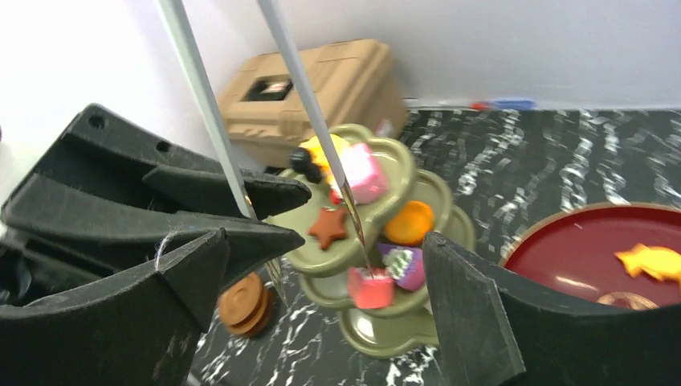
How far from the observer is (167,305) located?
0.322 ft

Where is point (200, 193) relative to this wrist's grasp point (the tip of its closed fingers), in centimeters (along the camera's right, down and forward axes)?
(-6.7, -1.9, 3.6)

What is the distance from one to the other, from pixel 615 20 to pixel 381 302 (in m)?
0.505

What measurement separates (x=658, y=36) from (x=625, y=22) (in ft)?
0.146

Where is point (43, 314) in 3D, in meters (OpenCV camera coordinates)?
(-0.051, 0.020, 0.059)

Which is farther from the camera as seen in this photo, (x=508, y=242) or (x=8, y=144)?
(x=8, y=144)

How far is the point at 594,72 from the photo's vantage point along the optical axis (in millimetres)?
549

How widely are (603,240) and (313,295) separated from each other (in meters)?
0.398

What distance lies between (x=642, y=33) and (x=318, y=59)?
514 mm

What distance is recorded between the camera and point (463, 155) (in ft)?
2.174

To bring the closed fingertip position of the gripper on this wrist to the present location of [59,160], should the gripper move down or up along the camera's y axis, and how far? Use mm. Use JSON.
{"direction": "up", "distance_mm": 34}

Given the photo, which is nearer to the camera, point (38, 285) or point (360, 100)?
point (38, 285)

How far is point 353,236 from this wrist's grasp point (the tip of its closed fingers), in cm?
21.6

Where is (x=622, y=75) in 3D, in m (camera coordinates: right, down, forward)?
(0.433, -0.185, 0.529)

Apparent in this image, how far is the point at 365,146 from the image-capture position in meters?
0.386

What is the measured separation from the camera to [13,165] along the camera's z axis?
62.2 cm

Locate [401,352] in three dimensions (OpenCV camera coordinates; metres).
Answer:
(0.088, 0.229, 0.510)

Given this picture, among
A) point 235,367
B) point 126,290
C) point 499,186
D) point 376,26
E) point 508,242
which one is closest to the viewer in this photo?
point 126,290

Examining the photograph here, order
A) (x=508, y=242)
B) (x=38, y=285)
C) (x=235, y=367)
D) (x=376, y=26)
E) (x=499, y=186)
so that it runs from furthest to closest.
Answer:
(x=376, y=26) > (x=235, y=367) > (x=499, y=186) > (x=508, y=242) > (x=38, y=285)

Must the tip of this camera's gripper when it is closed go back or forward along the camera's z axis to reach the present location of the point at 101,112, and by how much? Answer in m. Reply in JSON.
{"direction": "forward", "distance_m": 0.022}

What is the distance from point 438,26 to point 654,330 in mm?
689

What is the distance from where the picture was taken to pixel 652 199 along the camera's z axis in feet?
1.523

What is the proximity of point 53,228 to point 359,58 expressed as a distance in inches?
22.72

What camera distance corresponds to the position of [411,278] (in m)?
0.398

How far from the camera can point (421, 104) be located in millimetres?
800

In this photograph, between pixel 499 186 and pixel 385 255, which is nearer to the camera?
pixel 385 255

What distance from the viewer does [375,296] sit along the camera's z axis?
404 mm
